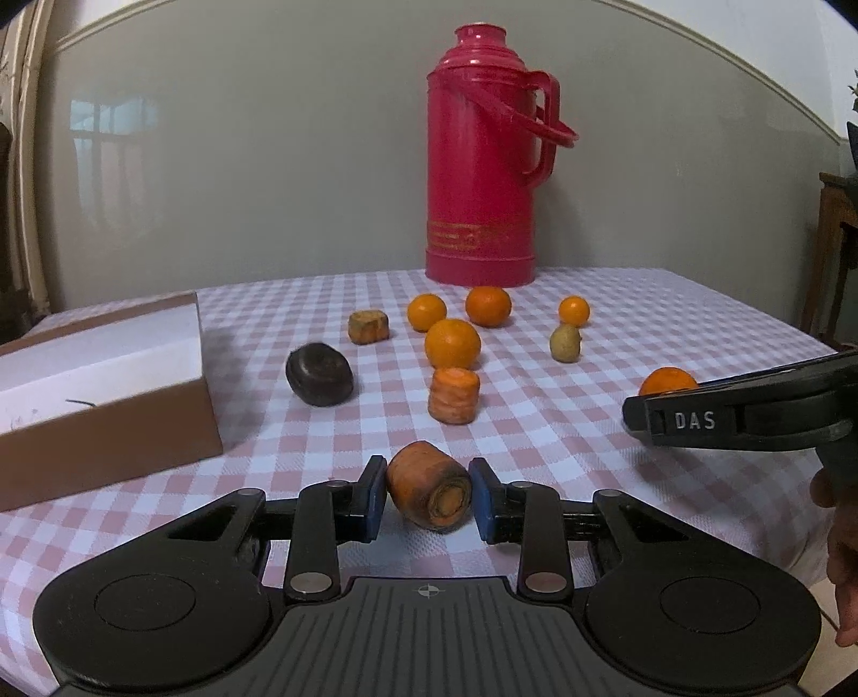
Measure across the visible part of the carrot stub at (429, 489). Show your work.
Physical size ≈ 2.7 cm
Edges: (409, 521), (451, 457)
Size in pixels = √((451 - 409)² + (521 - 457)²) = 77 px
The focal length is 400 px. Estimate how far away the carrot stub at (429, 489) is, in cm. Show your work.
Depth = focal length × physical size / size in pixels = 400 × 2.7 / 77 = 14.0 cm
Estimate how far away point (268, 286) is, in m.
0.51
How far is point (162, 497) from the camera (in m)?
0.15
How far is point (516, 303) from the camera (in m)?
0.43
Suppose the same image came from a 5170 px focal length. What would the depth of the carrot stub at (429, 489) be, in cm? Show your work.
Depth = focal length × physical size / size in pixels = 5170 × 2.7 / 77 = 181.3 cm
